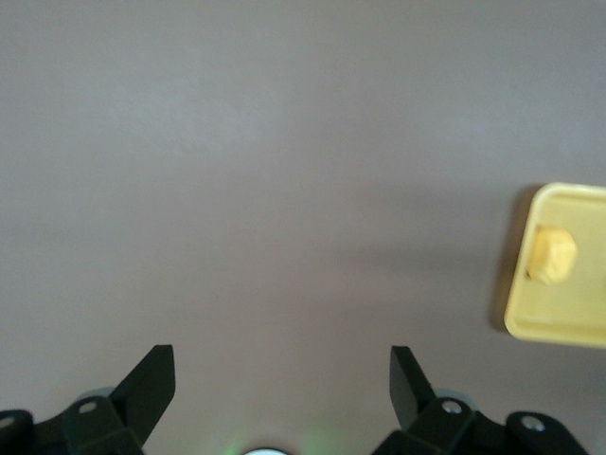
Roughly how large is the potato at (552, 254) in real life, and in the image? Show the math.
Actual span ≈ 9.1 cm
Endpoints: (544, 284), (560, 229)
Span in the image = √((560 - 544)² + (284 - 229)²) = 57 px
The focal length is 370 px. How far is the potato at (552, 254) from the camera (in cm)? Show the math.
Distance = focal length × actual span / span in the image = 370 × 9.1 / 57 = 59.1 cm
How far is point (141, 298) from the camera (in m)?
0.646
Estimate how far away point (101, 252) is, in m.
0.631
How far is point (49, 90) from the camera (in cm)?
57.7
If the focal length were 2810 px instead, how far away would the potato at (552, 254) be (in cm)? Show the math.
Distance = focal length × actual span / span in the image = 2810 × 9.1 / 57 = 448.6 cm
